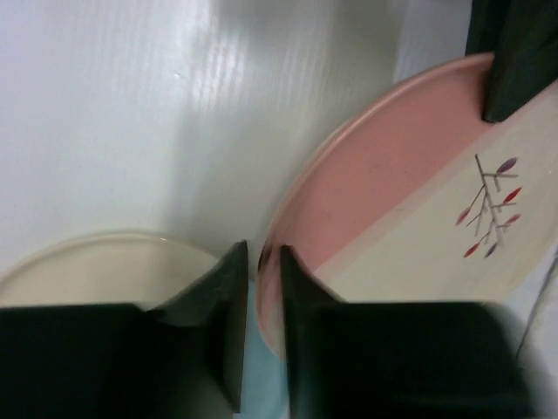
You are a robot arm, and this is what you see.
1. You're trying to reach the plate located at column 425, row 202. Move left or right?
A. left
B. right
B
